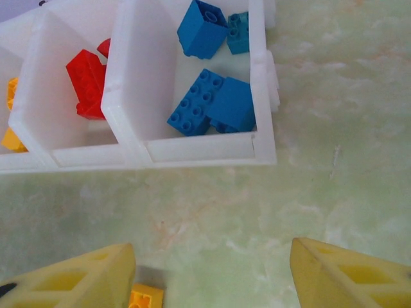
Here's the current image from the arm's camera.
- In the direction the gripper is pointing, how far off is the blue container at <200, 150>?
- 11.4 centimetres
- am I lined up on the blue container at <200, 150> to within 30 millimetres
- Yes
